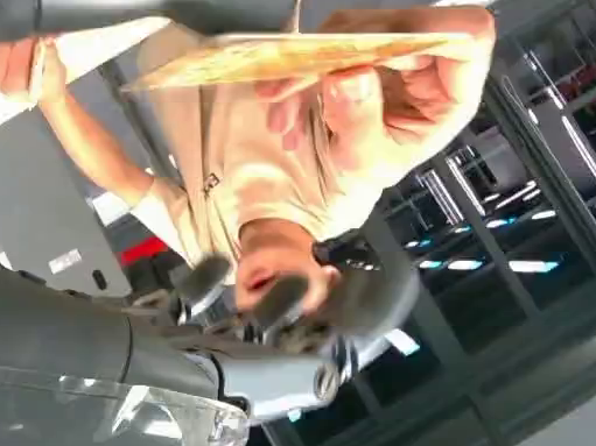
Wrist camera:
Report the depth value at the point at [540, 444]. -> It's 2710 mm away.
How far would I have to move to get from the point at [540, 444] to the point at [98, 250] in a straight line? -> ~2634 mm
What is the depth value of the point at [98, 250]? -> The point at [98, 250] sits about 1069 mm away.
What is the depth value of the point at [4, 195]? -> 1079 mm, roughly.
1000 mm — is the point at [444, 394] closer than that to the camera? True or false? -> false
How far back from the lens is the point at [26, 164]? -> It's roughly 1105 mm from the lens.
